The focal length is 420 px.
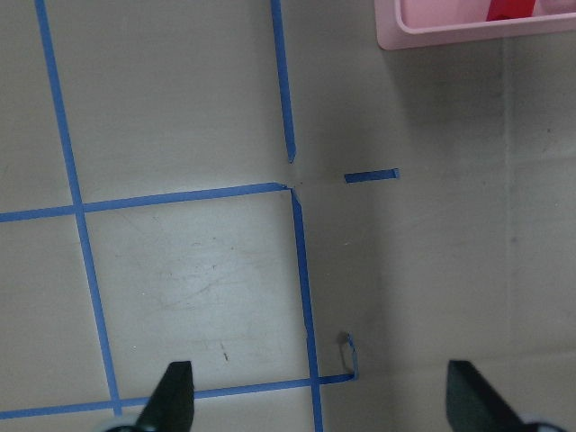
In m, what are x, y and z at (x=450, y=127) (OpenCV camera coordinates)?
(0.175, -0.099, 0.457)

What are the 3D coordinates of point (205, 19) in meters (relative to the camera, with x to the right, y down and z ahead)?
(-0.088, -0.206, 0.432)

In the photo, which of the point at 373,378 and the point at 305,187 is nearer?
the point at 305,187

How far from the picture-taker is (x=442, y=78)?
448mm

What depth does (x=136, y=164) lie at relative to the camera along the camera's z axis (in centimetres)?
45.5

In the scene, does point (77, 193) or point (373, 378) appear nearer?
point (77, 193)

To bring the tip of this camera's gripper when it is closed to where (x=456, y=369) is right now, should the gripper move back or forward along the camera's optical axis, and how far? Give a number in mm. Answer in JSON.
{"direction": "back", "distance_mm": 23}

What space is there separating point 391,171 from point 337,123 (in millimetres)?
80

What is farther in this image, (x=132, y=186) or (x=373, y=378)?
(x=373, y=378)

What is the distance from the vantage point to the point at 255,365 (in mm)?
499

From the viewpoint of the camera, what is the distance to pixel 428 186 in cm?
46.8

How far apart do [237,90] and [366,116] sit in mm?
142

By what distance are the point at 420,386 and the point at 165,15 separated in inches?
20.12

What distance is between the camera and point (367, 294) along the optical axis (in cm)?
48.7

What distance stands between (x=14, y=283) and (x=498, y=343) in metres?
0.569

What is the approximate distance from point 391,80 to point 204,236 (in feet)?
0.874

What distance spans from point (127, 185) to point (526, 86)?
0.449 meters

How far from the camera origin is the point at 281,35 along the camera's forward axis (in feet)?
1.432

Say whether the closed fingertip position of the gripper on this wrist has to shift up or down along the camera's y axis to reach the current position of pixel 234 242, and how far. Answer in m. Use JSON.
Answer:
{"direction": "up", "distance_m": 0.029}

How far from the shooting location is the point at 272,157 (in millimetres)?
458

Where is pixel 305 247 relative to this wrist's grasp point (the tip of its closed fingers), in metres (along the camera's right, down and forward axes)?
(0.005, -0.023, 0.316)

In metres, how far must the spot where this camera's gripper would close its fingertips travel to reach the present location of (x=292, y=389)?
0.376

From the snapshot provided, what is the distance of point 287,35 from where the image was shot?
0.437 meters

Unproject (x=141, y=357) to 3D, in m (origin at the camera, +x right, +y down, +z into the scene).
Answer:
(-0.176, 0.165, 0.493)

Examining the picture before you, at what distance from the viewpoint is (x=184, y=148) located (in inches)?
17.87
